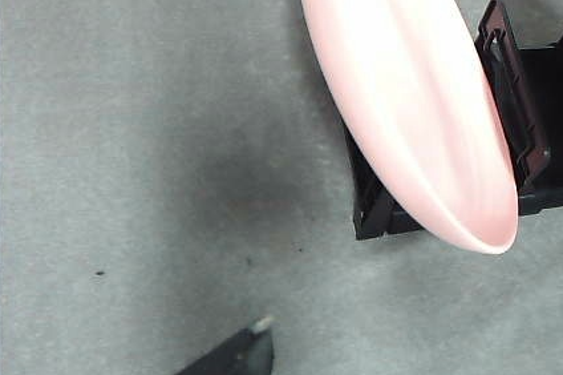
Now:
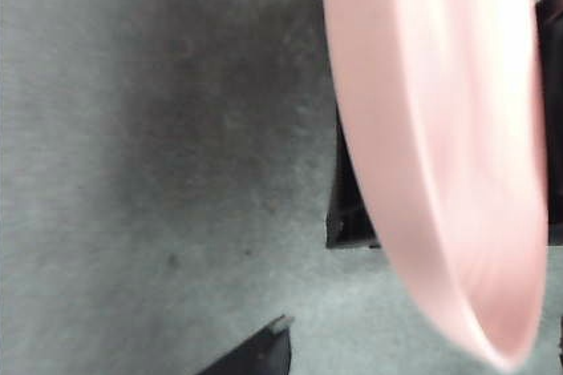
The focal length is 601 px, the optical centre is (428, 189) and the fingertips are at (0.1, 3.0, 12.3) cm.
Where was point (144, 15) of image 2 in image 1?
[204, 103]
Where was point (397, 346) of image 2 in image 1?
[424, 303]
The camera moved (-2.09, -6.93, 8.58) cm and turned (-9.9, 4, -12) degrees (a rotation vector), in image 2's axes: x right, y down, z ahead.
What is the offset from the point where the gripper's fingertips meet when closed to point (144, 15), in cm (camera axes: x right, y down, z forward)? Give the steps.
Same point in image 1: (204, 103)
Lens distortion: small
Without the rotation = (204, 103) rotated by (9.9, -4, 12) degrees = (179, -64)
Disparity in y = -64 − 15 = -79 px
Pixels from centre = -64 − 189 = -253 px
Depth = (focal length × move down − pixels from centre × move ahead) ÷ disparity = (601 × (-6.93) − (-253) × 8.58) ÷ (-79) = (-4164.93 − (-2170.74)) ÷ (-79) = -1994.19 ÷ (-79) = 25.2 cm
Right of the camera = (x − centre x) × depth ÷ focal length = (144 − 428) × 25.2 ÷ 601 = -11.9 cm
Down from the camera = (y − centre y) × depth ÷ focal length = (15 − 189) × 25.2 ÷ 601 = -7.3 cm
From the fingertips = (right, down, depth) − fingertips = (-11.9, -7.3, 25.2) − (0.1, 3.0, 12.3) = (-12.0, -10.3, 12.9) cm
Between the fingers? no
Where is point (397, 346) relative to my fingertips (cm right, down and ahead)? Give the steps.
Same point in image 1: (424, 303)
Lens distortion: small
Without the rotation = (424, 303) rotated by (9.9, -4, 12) degrees = (370, 191)
Disparity in y = 191 − 346 = -155 px
Pixels from centre = 191 − 189 = 2 px
Depth = (focal length × move down − pixels from centre × move ahead) ÷ disparity = (601 × (-6.93) − 2 × 8.58) ÷ (-155) = (-4164.93 − 17.16) ÷ (-155) = -4182.09 ÷ (-155) = 27.0 cm
Right of the camera = (x − centre x) × depth ÷ focal length = (397 − 428) × 27.0 ÷ 601 = -1.4 cm
Down from the camera = (y − centre y) × depth ÷ focal length = (346 − 189) × 27.0 ÷ 601 = 7.1 cm
From the fingertips = (right, down, depth) − fingertips = (-1.4, 7.1, 27.0) − (0.1, 3.0, 12.3) = (-1.5, 4.1, 14.7) cm
Between the fingers? no
